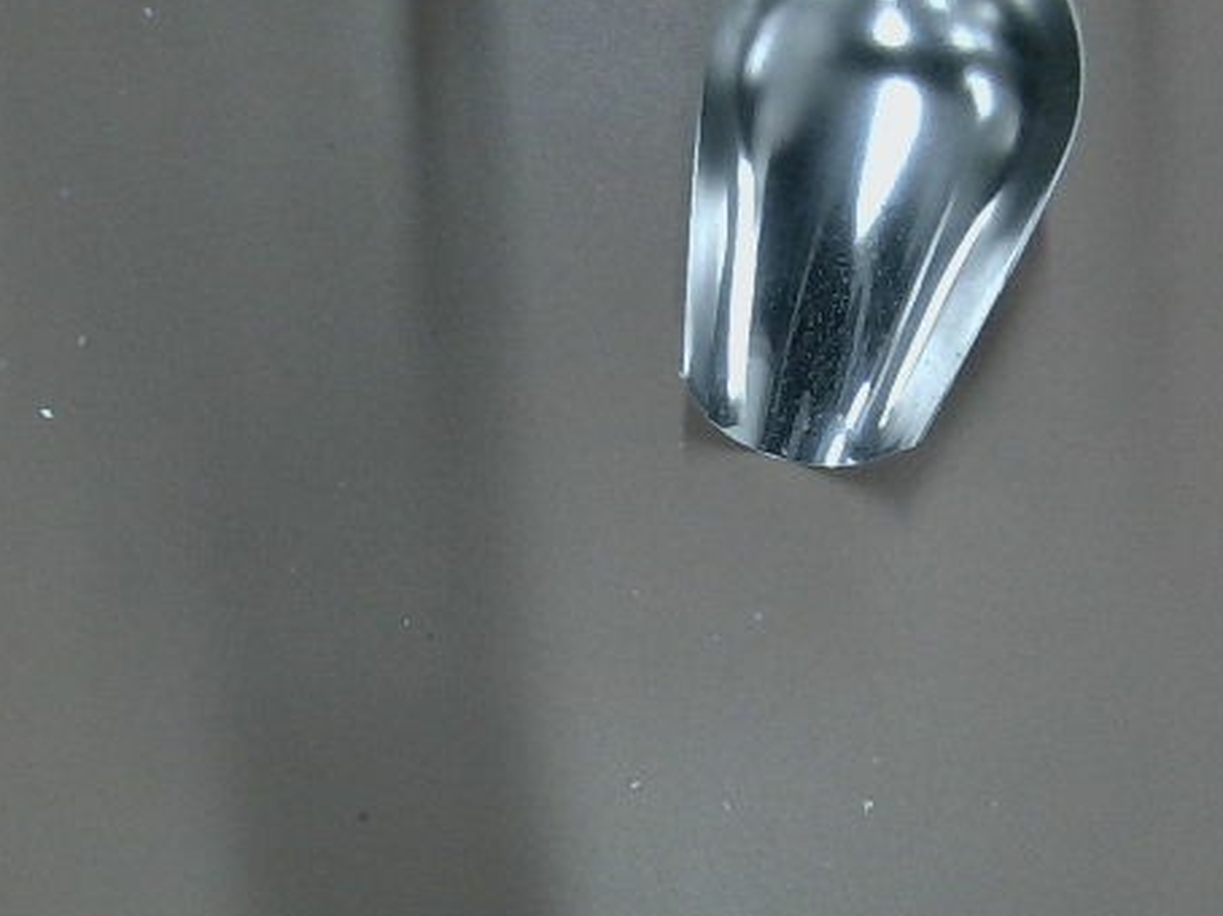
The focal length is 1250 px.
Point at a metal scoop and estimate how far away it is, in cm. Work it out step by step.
Position in the image: (874, 184)
Edge pixels: (694, 146), (1044, 210)
Apparent size = √((1044 - 694)² + (210 - 146)²) = 356 px
Actual size ≈ 9.4 cm
Depth = focal length × actual size / apparent size = 1250 × 9.4 / 356 = 33.0 cm
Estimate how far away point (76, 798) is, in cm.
35.9
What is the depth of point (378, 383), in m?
0.357
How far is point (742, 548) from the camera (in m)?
0.357
